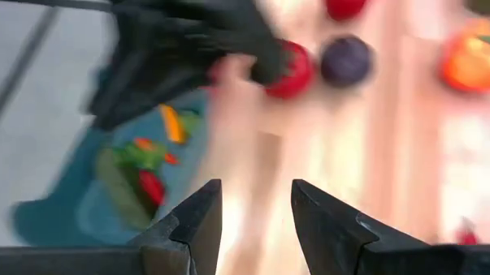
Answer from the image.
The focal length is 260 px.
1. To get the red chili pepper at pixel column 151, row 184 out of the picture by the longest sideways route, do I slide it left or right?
right
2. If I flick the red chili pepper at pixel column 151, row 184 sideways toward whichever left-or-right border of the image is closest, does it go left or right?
left
